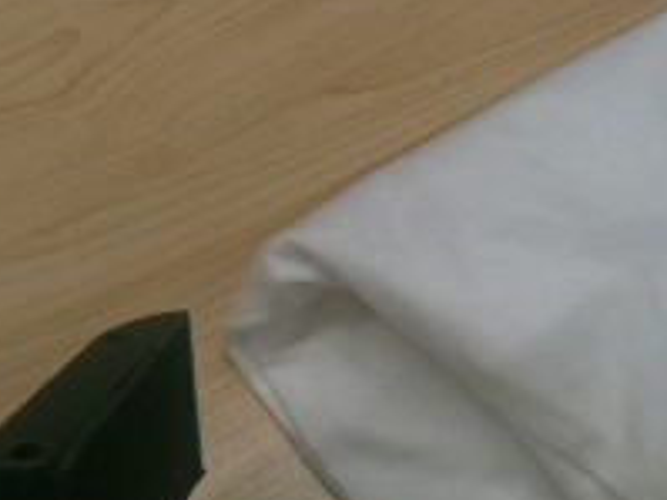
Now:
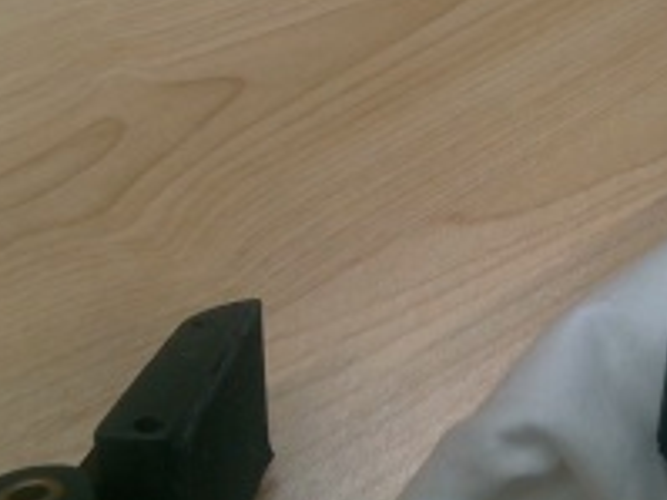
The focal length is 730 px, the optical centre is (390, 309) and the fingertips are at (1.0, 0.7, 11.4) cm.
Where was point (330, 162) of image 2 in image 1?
[240, 54]
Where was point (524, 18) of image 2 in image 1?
out of view
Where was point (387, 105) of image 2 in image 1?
[287, 12]
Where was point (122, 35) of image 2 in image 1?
out of view
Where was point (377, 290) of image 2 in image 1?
[274, 140]
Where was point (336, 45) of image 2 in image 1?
out of view
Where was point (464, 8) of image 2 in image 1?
out of view
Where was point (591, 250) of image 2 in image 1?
[443, 109]
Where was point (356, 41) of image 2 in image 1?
out of view
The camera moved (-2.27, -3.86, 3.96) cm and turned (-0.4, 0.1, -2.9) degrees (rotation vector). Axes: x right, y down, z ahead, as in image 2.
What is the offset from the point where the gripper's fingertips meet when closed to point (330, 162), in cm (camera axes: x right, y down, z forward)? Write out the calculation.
Same point in image 1: (240, 54)
Lens distortion: small
Corrected for the turn = (240, 54) rotated by (0.4, -0.1, 2.9) degrees = (252, 41)
Disparity in y = 41 - 162 = -121 px
Pixels from centre = 41 - 309 = -268 px
Depth = (focal length × move down - pixels from centre × move ahead) / disparity = (730 × (-3.86) - (-268) × 3.96) / (-121) = (-2817.8 - (-1061.28)) / (-121) = -1756.52 / (-121) = 14.5 cm
Right of the camera = (x - centre x) × depth / focal length = (330 - 390) × 14.5 / 730 = -1.2 cm
Down from the camera = (y - centre y) × depth / focal length = (162 - 309) × 14.5 / 730 = -2.9 cm
Offset = (right, down, depth) - fingertips = (-1.2, -2.9, 14.5) - (1.0, 0.7, 11.4) = (-2.2, -3.6, 3.1) cm
If I closed now, would that point be between the fingertips? no
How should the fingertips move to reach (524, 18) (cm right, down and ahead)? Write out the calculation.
Same point in image 1: out of view, so can't triangulate
Depth ≈ 16.7 cm
Right of the camera = (x - centre x) × depth / focal length = (524 - 390) × 16.7 / 730 = 3.1 cm
Down from the camera = (y - centre y) × depth / focal length = (18 - 309) × 16.7 / 730 = -6.7 cm
Offset = (right, down, depth) - fingertips = (3.1, -6.7, 16.7) - (1.0, 0.7, 11.4) = (2.1, -7.4, 5.3) cm
If I closed now, would that point be between the fingertips? no
